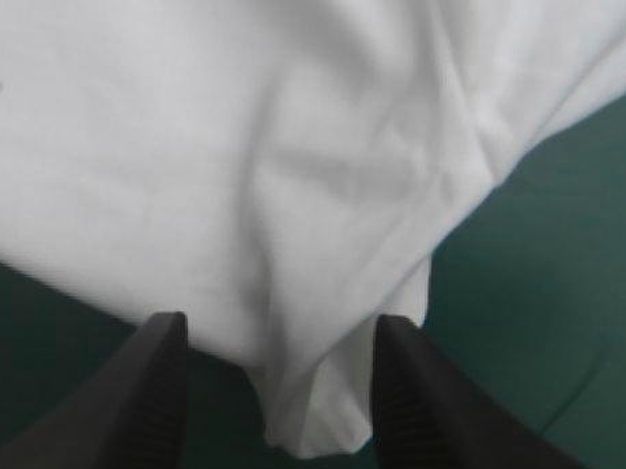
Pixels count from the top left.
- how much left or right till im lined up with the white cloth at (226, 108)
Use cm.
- 1.1 cm to the left
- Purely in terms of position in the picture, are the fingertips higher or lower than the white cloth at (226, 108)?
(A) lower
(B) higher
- A
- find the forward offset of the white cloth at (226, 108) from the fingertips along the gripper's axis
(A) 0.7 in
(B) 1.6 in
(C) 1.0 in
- B
